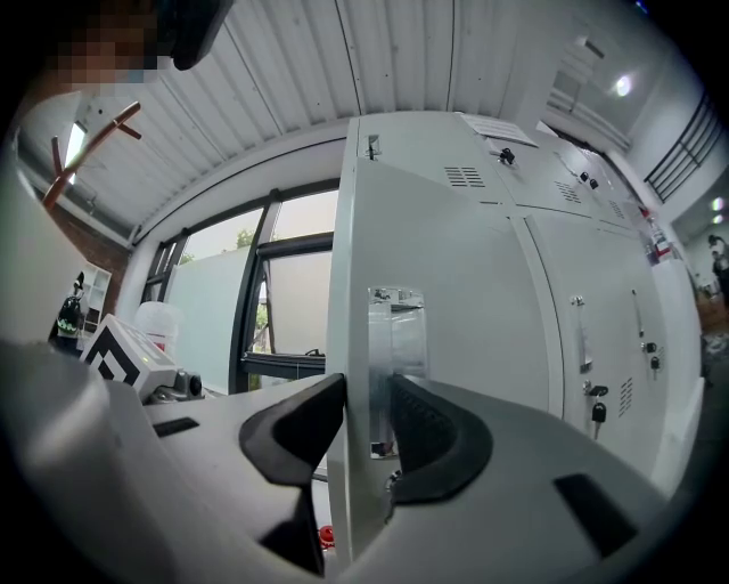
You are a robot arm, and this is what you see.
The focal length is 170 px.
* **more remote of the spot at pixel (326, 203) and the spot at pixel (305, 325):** the spot at pixel (326, 203)
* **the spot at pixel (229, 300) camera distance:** 1180 mm
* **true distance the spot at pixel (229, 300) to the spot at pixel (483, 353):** 1611 mm
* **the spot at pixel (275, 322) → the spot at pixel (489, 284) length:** 1319 mm
